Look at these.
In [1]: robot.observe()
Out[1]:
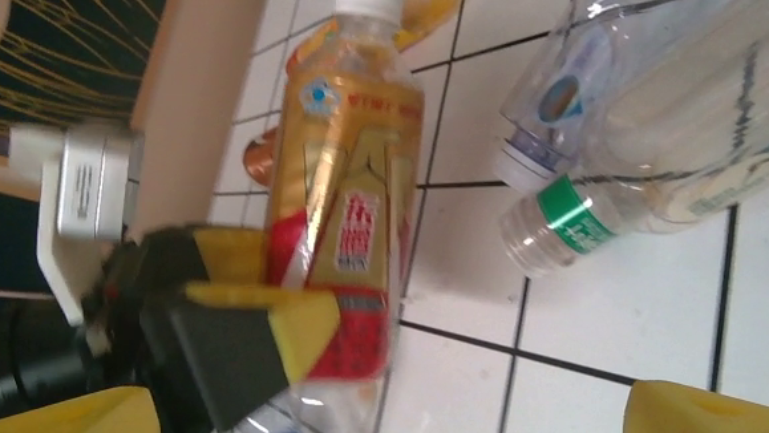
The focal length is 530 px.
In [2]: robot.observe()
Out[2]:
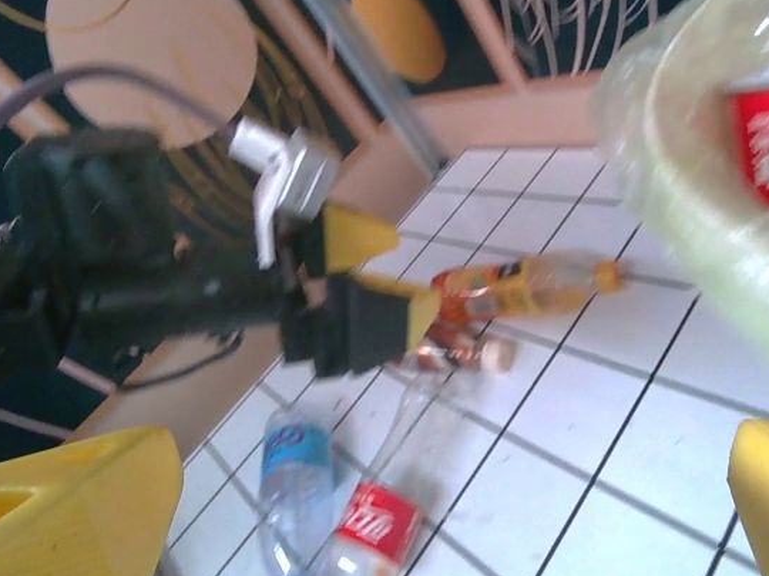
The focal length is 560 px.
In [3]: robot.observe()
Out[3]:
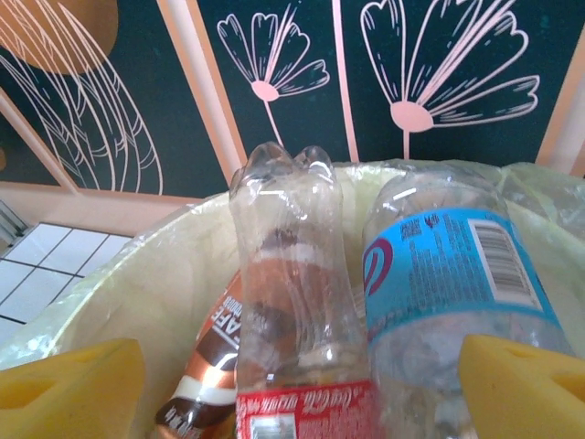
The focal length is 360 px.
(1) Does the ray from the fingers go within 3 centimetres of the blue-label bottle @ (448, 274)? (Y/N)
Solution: N
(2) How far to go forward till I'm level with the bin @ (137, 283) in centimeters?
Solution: Approx. 9.8 centimetres
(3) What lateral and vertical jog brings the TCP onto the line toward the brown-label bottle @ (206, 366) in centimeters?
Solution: 5.1 centimetres to the left, then 9.0 centimetres down
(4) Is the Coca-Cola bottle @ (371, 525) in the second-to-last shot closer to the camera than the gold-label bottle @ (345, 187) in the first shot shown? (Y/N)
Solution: N
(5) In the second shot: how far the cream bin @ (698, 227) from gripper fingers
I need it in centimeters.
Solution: Approx. 10.5 centimetres
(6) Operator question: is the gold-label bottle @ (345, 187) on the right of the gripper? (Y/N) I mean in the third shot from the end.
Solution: N
